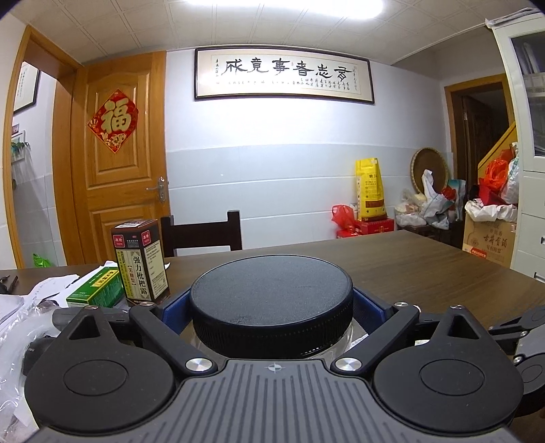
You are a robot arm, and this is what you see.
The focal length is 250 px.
Pixel [450, 230] has a depth from the camera of 2.30 m.
Pixel [93, 127] has a depth from the camera of 1.51 m.
The black screw lid near [271, 300] has a depth from the camera of 0.11 m.
Pixel [295, 95] has a depth from the camera of 1.96 m.
